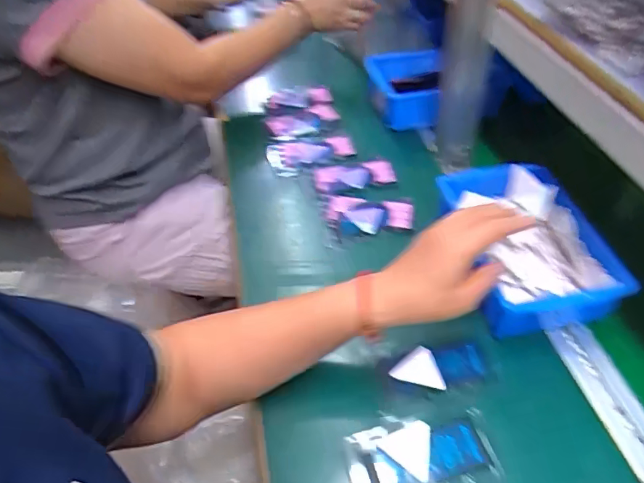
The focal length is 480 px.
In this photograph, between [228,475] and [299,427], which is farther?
[228,475]

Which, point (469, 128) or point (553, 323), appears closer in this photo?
point (553, 323)

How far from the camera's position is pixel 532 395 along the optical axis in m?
0.443

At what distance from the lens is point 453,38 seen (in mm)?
607

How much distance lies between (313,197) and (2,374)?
44.6 centimetres

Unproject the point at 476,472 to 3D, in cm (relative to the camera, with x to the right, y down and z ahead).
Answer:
(12.7, 19.0, 39.1)

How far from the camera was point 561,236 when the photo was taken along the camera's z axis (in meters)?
0.506

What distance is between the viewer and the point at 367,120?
0.757 m

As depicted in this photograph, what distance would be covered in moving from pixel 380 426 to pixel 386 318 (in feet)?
0.345

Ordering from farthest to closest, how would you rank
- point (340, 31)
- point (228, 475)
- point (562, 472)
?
point (340, 31) > point (228, 475) > point (562, 472)

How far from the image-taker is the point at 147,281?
896 mm

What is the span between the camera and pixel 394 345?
48.4 cm

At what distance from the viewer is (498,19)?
55.8 cm

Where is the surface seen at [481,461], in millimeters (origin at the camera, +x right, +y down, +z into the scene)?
(134, 185, 398)

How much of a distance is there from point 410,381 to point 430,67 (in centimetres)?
54.1

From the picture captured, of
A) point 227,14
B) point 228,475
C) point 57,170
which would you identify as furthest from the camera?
point 227,14

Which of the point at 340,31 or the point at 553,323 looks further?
the point at 340,31

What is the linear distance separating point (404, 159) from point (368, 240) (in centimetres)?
22.3

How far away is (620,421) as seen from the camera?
41.9 cm

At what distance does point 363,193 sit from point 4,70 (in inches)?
18.68

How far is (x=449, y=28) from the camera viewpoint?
24.20 inches

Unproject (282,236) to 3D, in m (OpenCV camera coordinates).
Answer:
(-0.049, -0.007, 0.614)

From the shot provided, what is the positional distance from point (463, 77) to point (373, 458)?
50.5cm
